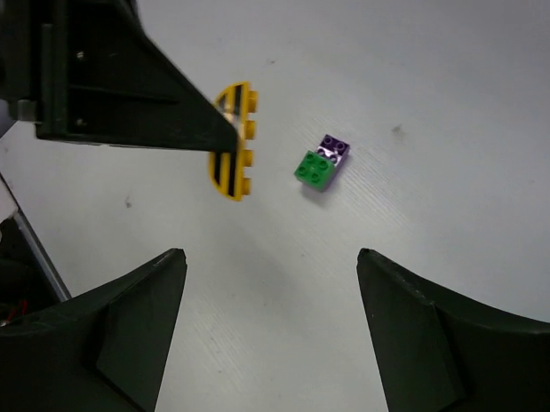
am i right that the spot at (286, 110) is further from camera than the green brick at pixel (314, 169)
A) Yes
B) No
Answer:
A
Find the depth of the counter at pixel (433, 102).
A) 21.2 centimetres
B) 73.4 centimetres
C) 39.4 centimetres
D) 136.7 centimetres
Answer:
C
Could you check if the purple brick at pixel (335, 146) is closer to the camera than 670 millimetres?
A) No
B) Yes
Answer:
B
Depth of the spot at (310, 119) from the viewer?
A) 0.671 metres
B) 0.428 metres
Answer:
B
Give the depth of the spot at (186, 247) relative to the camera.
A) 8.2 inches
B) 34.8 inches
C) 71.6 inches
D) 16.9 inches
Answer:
D
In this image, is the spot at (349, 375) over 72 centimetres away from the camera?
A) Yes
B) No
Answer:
B
